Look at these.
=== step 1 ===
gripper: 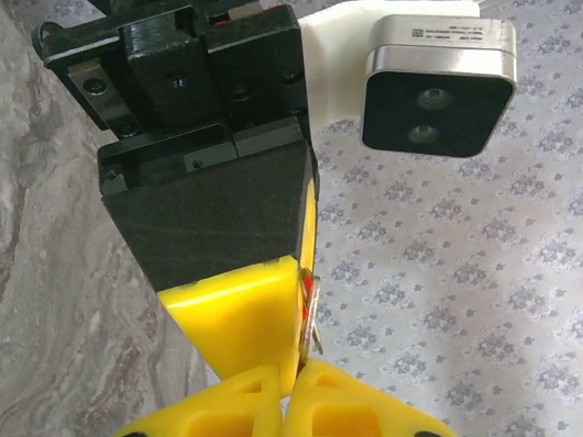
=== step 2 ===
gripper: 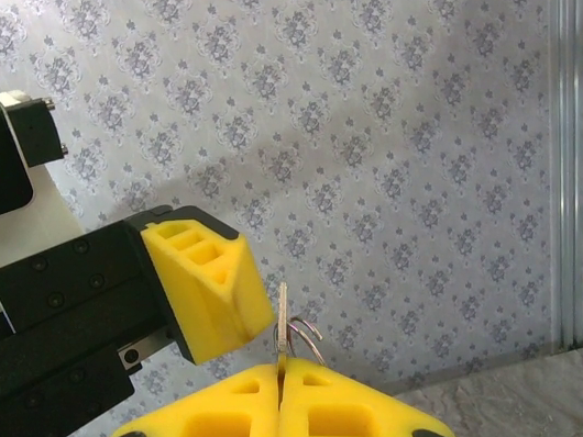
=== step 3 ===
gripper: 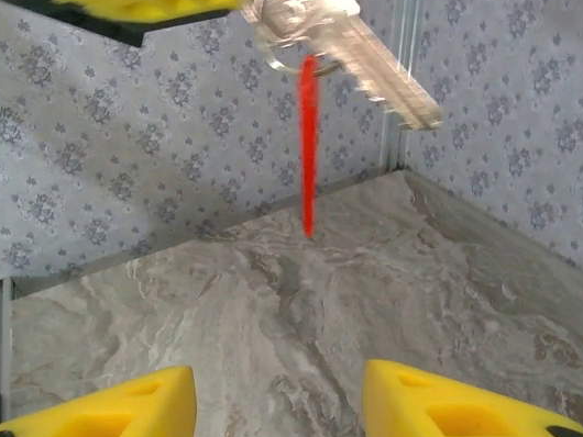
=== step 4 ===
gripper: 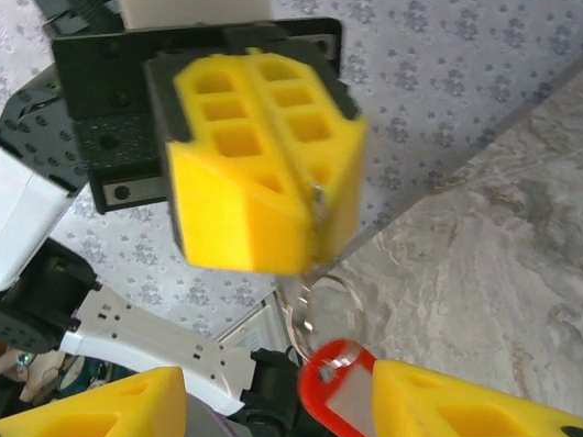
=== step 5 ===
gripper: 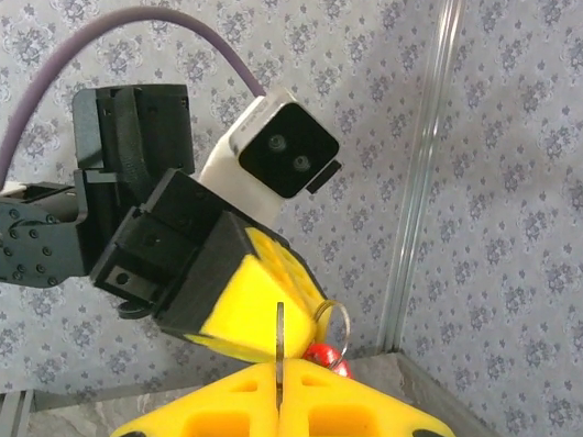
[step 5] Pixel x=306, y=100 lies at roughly 30.3 inches from the camera.
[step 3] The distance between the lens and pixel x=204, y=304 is 22.7 inches.
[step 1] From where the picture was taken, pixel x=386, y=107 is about 5.2 inches away.
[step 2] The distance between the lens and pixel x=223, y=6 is 23.9 inches.
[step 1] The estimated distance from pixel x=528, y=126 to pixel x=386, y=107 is 28.7 inches.
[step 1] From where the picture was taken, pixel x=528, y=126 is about 29.4 inches away.
